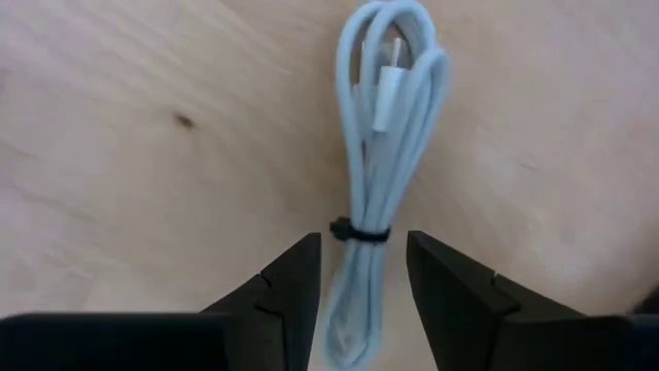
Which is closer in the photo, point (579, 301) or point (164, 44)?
point (164, 44)

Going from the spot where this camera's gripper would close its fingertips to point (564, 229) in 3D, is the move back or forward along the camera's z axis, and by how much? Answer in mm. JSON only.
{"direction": "forward", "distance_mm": 19}

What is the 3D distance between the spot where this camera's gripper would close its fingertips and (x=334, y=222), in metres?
0.013

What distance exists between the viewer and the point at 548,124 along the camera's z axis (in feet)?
0.372

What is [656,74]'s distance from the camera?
0.111 m

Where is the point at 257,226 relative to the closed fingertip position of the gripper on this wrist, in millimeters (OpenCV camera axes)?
(-36, -5, 5)

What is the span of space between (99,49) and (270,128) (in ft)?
0.170

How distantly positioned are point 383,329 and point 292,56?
0.109 m

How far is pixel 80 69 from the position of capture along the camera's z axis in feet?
0.306

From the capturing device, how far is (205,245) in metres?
0.115

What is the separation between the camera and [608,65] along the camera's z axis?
10.8 centimetres

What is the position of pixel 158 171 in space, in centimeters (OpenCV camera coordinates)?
(-5.5, -0.5, 10.5)

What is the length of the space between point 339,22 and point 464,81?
4.4cm

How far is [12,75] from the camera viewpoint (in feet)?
0.302

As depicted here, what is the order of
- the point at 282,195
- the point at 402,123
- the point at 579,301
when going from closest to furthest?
the point at 402,123
the point at 282,195
the point at 579,301

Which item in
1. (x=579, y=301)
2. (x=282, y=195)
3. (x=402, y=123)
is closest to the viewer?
(x=402, y=123)

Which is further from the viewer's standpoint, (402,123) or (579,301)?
(579,301)

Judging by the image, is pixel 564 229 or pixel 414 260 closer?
pixel 414 260

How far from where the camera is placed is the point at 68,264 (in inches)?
4.42

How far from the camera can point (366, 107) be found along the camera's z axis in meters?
0.094

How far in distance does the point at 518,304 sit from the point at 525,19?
88 millimetres

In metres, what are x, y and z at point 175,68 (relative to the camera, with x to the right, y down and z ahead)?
(-0.045, -0.035, 0.096)

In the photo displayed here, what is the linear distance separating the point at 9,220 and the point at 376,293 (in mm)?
121

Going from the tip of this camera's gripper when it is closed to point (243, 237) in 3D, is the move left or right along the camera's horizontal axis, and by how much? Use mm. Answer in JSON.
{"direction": "left", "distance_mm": 41}

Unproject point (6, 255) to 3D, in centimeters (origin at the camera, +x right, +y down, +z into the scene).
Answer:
(-10.8, 2.2, 10.9)

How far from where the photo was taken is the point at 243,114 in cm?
10.2

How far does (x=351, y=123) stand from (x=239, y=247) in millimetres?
59
